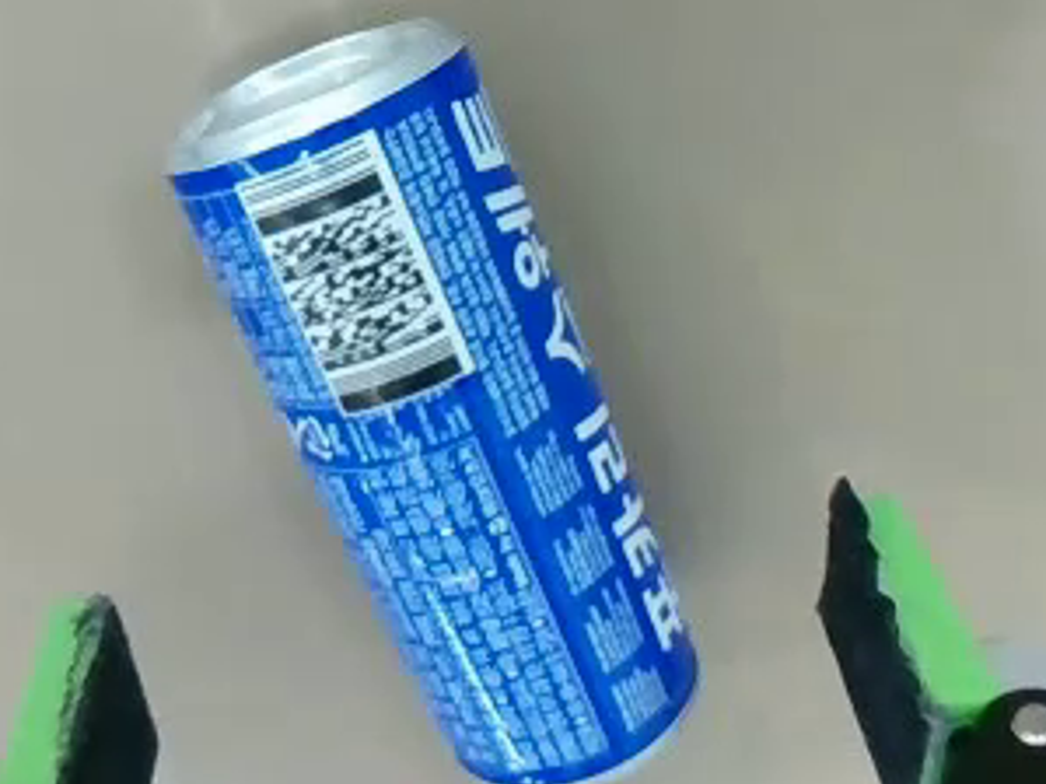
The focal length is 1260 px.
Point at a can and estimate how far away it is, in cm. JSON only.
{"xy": [348, 183], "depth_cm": 18.8}
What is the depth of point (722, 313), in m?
0.239
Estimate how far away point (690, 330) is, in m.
0.241
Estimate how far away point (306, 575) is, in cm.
26.7
